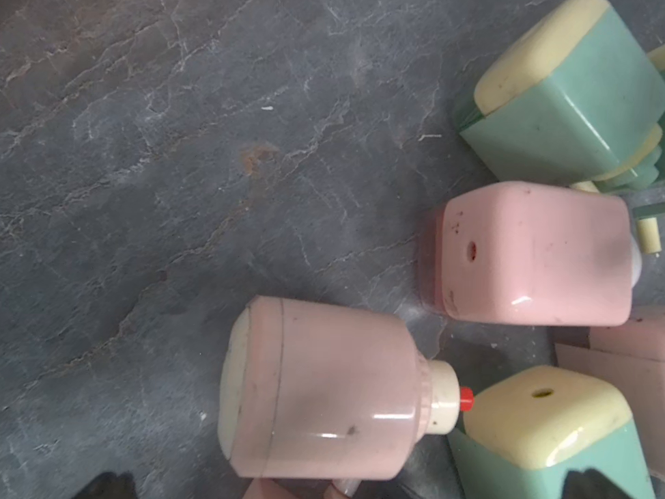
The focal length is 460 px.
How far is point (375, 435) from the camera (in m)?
0.14
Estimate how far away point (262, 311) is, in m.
0.15
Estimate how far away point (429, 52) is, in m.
0.27
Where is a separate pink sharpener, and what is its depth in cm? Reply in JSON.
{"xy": [530, 255], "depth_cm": 17.6}
